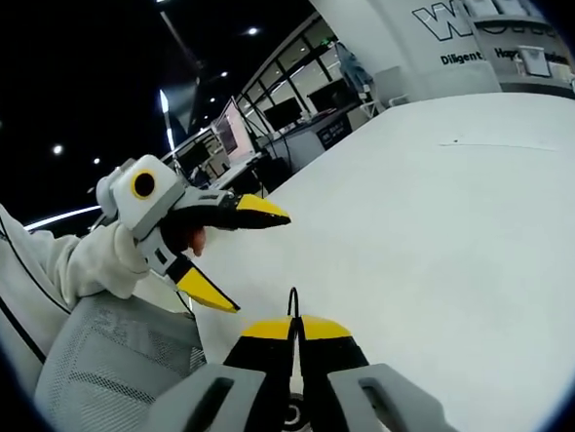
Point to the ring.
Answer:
(292,299)

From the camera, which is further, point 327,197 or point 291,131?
point 291,131

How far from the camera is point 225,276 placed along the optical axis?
37.5cm

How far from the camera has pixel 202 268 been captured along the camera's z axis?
466 millimetres

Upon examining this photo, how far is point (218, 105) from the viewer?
14.225 feet

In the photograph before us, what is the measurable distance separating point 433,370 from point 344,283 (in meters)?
0.14

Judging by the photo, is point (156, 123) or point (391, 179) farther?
point (156, 123)

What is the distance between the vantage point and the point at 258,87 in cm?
422.5

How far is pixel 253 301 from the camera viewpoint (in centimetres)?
27.3

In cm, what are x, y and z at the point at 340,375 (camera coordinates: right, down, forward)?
(1.7, 5.1, 5.0)

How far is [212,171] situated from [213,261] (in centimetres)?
398.3

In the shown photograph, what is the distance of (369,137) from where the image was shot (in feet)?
2.07

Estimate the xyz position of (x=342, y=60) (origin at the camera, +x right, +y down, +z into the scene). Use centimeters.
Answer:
(61.3, -175.8, 180.0)

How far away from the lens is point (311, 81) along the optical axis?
3.36m

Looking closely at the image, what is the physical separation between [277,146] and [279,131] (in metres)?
0.30

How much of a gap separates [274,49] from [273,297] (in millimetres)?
4313

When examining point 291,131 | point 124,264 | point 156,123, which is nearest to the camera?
point 124,264

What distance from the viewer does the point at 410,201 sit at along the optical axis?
0.864 feet
